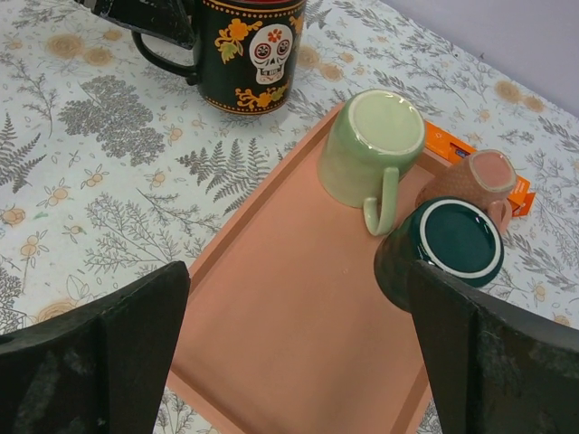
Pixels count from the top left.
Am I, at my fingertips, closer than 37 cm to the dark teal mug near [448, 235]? yes
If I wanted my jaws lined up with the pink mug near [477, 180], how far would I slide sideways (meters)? Close to 0.157 m to the right.
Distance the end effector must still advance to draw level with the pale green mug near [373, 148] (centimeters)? 17.9 cm ahead.
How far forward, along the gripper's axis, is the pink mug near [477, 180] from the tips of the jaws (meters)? About 0.164 m along the axis.
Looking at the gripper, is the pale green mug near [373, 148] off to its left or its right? Right!
